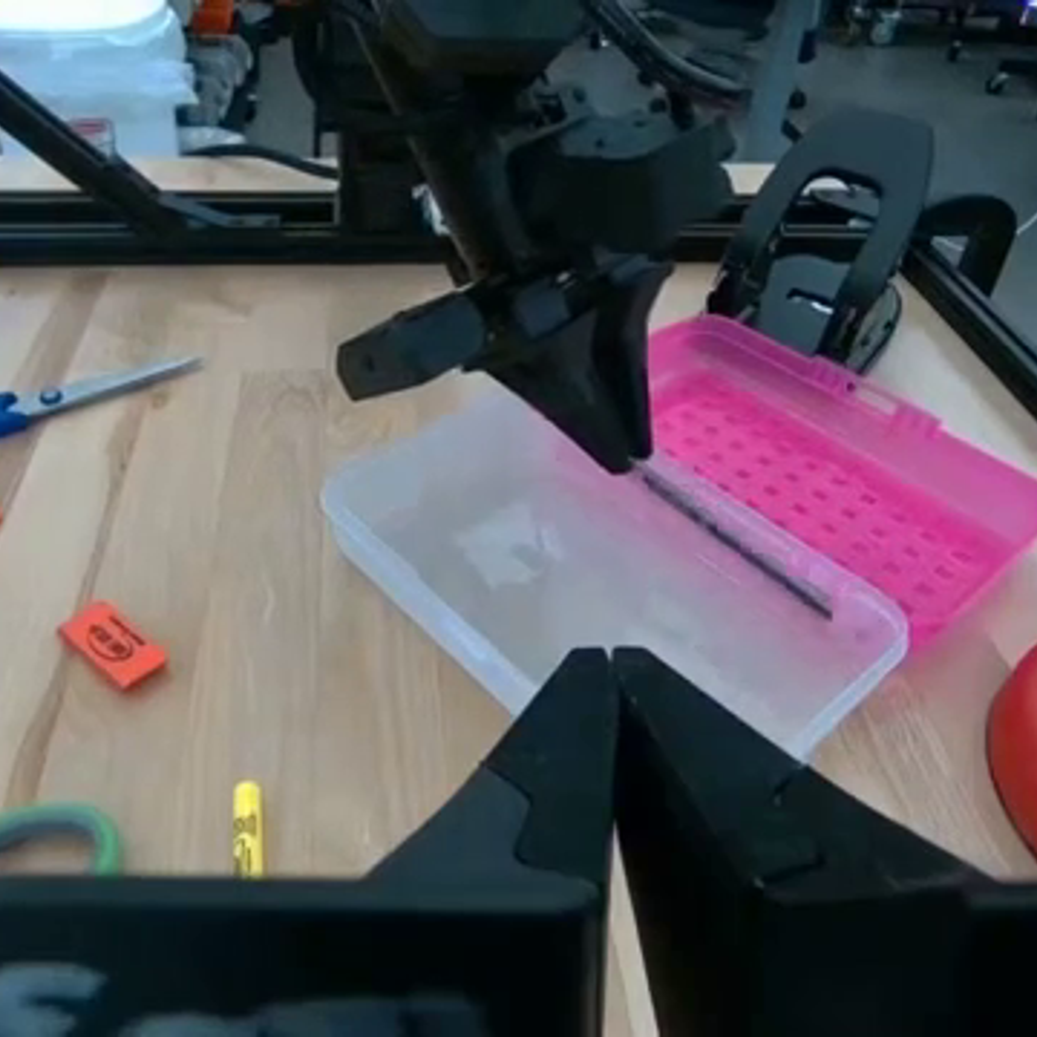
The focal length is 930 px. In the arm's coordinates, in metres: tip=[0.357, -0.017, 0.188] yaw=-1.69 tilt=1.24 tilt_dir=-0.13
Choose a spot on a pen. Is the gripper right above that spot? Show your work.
Pen: at (741, 548)
Where the gripper would land: below the image
Error right in the image ≈ 0.088 m
Error up in the image ≈ 0.220 m
Image right, in the arm's axes = (cos(yaw), sin(yaw)) = (cos(-1.69), sin(-1.69)) = (-0.119, -0.993)
Image up, in the arm's axes = (-sin(yaw), cos(yaw)) = (0.993, -0.119)
Move = error right × image right + error up × image up = 0.088 × (-0.119, -0.993) + 0.220 × (0.993, -0.119) = (0.208, -0.114) m
Goal = tip + move = (0.357, -0.017) + (0.208, -0.114) = (0.565, -0.131) m
Length of the move = √(0.208² + (-0.114)²) = 0.237 m
Lined up (within 0.02 m)? 0.237 ≥ 0.02, so no
